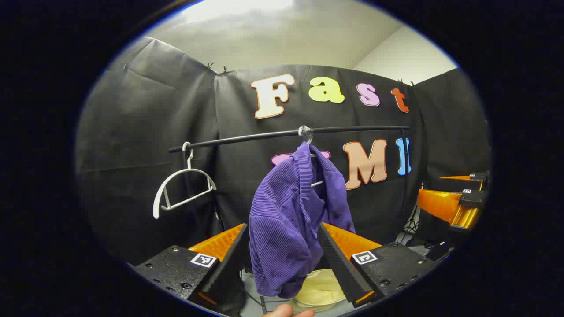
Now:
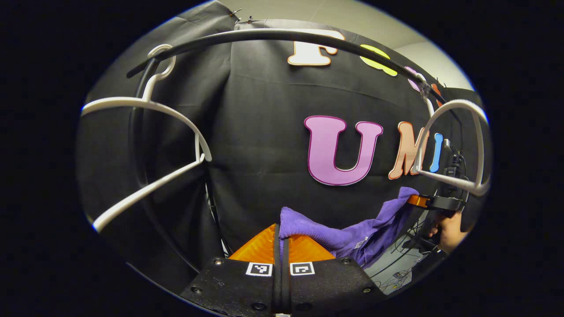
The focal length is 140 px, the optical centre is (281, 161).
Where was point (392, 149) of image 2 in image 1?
[345, 166]
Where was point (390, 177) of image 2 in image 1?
[347, 188]
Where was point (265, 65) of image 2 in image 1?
[240, 121]
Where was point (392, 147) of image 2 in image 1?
[344, 164]
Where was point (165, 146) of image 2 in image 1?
[190, 183]
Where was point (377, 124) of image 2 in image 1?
[324, 151]
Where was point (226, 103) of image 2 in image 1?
[221, 154]
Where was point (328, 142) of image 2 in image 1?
hidden
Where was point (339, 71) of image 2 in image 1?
[292, 116]
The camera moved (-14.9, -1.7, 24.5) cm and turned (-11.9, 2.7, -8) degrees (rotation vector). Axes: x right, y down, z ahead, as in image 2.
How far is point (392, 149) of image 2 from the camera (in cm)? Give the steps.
Match in image 1: (345, 166)
Lens distortion: too large to triangulate
Depth ≈ 45.0 cm
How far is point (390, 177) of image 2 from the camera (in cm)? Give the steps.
Match in image 1: (347, 188)
Lens distortion: too large to triangulate
Depth ≈ 47.2 cm
